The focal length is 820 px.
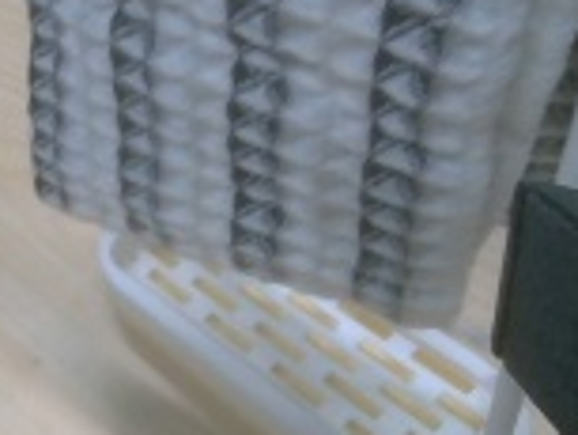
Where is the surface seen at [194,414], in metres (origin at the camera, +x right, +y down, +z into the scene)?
(-0.034, 0.069, 0.291)

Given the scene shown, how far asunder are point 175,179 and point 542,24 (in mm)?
108

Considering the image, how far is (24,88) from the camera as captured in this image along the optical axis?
0.419 m

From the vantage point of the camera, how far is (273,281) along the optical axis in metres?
0.244

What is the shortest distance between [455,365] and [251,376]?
6.9 cm

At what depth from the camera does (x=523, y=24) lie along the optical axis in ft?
0.484

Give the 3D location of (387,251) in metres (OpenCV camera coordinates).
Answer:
(0.023, 0.008, 0.207)

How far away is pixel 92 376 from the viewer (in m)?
0.301

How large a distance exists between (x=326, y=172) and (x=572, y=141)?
2.09 inches

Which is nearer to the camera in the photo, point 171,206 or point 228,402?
point 171,206

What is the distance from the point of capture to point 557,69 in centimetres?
15.5

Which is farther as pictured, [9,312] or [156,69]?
[9,312]

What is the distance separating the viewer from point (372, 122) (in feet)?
0.585

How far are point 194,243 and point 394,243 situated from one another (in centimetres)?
6.3

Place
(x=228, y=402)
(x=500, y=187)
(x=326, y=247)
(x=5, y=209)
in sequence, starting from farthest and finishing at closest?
(x=5, y=209), (x=228, y=402), (x=326, y=247), (x=500, y=187)

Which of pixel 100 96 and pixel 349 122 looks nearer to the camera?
pixel 349 122

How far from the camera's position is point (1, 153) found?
1.259 feet

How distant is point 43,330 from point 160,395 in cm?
5.6

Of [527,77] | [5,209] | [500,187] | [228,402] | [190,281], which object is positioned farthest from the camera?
[5,209]

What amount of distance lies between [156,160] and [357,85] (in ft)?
0.228

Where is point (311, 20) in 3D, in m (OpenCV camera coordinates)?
(0.004, -0.040, 0.168)

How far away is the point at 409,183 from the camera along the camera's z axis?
0.607ft

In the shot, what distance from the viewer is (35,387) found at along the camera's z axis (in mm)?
297
